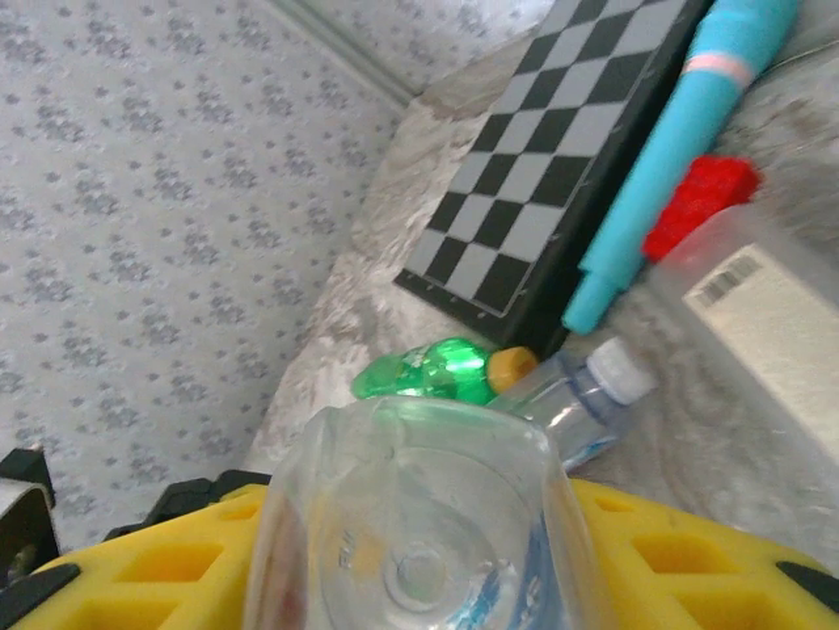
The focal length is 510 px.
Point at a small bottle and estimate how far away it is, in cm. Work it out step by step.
Position in the image: (578, 399)
Opposite edges: (548, 361), (610, 445)
Apparent span = √((610 - 548)² + (445 - 361)²) = 104 px
True span ≈ 5.2 cm
Distance = focal length × true span / apparent span = 510 × 5.2 / 104 = 25.5 cm
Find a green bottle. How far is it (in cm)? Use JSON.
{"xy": [452, 368], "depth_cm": 33.0}
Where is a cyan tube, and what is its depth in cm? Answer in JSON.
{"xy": [741, 33], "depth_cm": 28.3}
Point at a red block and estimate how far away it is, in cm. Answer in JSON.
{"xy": [717, 183], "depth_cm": 27.5}
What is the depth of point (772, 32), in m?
0.284
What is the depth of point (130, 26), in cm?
60.4
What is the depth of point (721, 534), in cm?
6.9
